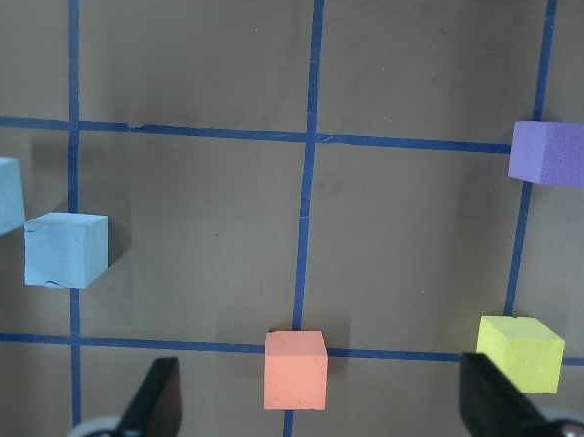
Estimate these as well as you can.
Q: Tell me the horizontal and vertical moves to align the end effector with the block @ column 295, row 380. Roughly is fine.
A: left by 0 centimeters and down by 16 centimeters
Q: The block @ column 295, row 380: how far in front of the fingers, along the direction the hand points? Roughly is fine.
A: around 29 centimeters
